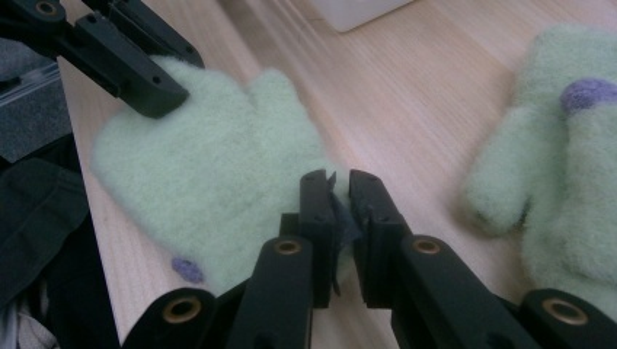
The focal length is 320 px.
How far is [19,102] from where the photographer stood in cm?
107.1

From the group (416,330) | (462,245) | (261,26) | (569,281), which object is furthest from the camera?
(261,26)

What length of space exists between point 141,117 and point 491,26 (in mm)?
165

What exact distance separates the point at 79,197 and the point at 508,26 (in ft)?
0.93

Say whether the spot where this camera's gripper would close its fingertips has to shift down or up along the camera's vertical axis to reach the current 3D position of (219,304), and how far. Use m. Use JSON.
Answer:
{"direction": "down", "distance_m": 0.017}

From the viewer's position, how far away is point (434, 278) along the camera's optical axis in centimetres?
5.7

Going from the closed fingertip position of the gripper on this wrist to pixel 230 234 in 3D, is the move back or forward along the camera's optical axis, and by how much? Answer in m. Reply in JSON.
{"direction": "back", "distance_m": 0.023}

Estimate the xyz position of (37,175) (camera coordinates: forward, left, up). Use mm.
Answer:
(240, 207, -1)

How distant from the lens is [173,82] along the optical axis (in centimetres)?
11.8

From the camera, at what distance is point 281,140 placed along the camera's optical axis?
0.330 ft

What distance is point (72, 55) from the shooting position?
108 mm

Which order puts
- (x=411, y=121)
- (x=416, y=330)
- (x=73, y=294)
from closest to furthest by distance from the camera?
1. (x=416, y=330)
2. (x=411, y=121)
3. (x=73, y=294)

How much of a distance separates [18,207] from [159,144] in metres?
0.19

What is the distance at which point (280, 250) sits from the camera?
0.07m

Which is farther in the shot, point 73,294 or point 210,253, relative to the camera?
point 73,294

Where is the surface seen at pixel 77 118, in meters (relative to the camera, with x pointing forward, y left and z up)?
(0.157, 0.115, 0.028)

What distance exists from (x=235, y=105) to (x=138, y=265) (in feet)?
0.24

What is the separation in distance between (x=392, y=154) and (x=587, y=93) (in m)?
0.07

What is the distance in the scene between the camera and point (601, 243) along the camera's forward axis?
79mm

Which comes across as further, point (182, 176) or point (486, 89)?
point (486, 89)

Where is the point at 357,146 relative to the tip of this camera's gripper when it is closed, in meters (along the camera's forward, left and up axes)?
(0.021, -0.012, 0.018)

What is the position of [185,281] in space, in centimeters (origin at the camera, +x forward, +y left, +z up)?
(10.6, 4.1, -3.6)

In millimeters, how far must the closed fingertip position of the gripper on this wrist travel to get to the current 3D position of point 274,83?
47

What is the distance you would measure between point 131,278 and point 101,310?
107 millimetres

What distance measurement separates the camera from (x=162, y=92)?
4.50 inches

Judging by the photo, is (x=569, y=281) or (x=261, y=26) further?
(x=261, y=26)

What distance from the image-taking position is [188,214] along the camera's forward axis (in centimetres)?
9.4
